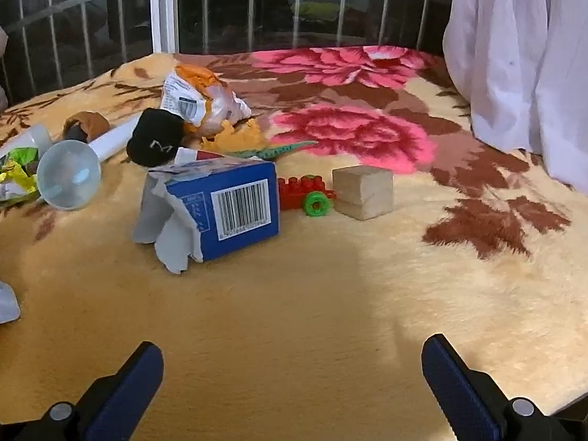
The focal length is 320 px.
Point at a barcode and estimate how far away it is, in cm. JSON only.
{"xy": [227, 210], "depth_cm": 18.0}
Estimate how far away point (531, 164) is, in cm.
37.9
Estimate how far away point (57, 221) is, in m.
0.224
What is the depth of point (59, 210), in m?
0.240
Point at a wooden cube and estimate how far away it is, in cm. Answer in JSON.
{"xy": [363, 192], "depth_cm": 22.9}
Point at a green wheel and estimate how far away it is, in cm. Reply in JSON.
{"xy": [308, 197], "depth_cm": 23.7}
